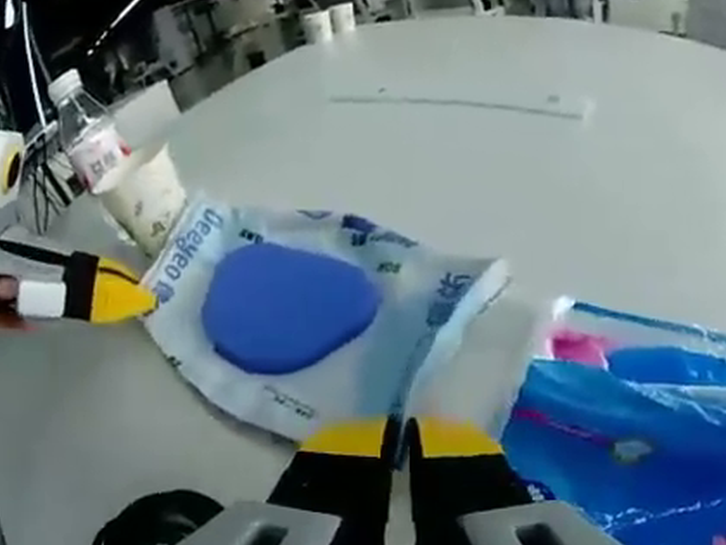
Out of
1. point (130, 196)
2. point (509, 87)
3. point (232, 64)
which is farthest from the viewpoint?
point (232, 64)

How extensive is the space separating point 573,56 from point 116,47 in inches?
216.53

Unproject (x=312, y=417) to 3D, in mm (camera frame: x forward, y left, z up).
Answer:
(135, 21, -57)

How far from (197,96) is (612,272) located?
525.2cm

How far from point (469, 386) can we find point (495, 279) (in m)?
0.05

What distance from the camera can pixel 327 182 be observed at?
275mm

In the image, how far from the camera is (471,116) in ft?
0.98

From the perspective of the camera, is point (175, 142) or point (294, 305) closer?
point (294, 305)

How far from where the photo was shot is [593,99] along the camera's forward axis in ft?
0.92

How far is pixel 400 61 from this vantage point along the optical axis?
484 mm

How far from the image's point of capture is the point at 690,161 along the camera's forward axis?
0.19 m

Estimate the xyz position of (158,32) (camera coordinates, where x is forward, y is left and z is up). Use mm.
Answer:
(3656, 2954, 3249)

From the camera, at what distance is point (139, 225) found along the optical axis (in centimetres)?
22.4

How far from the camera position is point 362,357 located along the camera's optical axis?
6.02 inches

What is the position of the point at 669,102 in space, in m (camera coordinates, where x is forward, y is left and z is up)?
(0.251, -0.320, 0.179)

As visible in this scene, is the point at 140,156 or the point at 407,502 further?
the point at 140,156

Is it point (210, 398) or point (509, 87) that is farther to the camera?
point (509, 87)

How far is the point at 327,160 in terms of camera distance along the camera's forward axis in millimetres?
303

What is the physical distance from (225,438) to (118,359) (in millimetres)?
117

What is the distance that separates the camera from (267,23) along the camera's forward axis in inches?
138.66

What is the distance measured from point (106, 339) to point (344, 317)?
194mm

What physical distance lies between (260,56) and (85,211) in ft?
15.18

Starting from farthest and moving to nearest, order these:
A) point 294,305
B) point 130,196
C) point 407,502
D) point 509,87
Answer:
point 509,87 → point 130,196 → point 294,305 → point 407,502
